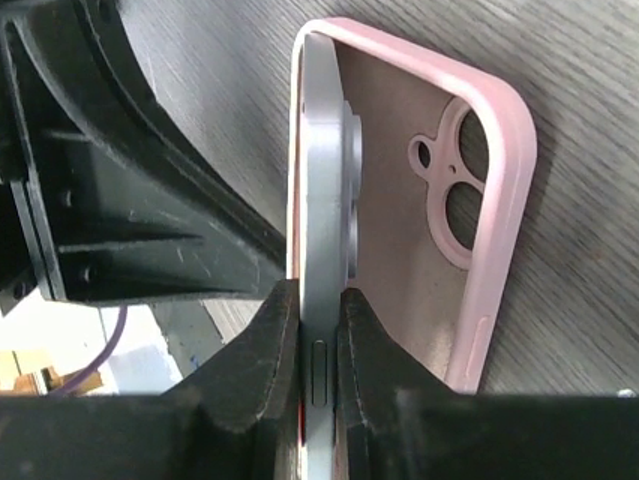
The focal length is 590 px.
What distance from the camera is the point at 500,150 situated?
108mm

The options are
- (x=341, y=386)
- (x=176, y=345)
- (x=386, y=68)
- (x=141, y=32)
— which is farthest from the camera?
(x=176, y=345)

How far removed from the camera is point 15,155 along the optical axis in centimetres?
17.4

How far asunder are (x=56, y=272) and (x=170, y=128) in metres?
0.061

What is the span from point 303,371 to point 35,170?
0.374 ft

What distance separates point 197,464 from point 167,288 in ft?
0.559

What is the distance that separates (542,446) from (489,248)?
9.0cm

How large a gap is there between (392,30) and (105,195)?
10.9cm

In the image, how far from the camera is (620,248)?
0.104 m

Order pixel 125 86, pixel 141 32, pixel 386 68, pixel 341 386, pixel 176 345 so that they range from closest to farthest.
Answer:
1. pixel 341 386
2. pixel 386 68
3. pixel 125 86
4. pixel 141 32
5. pixel 176 345

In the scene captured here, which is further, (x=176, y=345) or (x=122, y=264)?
(x=176, y=345)

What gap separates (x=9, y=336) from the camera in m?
0.692

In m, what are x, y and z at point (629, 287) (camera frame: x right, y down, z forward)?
(0.056, 0.009, 0.105)

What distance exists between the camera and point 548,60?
0.350ft

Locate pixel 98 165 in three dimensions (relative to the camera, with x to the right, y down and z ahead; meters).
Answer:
(-0.071, -0.024, 0.189)

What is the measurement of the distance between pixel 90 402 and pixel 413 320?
0.449 feet

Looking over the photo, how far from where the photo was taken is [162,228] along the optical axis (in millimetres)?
199

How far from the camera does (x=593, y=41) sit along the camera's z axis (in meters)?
0.098

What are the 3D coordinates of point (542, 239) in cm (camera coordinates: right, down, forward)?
(4.6, 0.0, 11.9)

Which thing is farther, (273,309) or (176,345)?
(176,345)

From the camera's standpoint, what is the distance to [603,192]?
0.104m

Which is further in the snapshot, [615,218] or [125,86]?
[125,86]

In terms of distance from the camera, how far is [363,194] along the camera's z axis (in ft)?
0.553
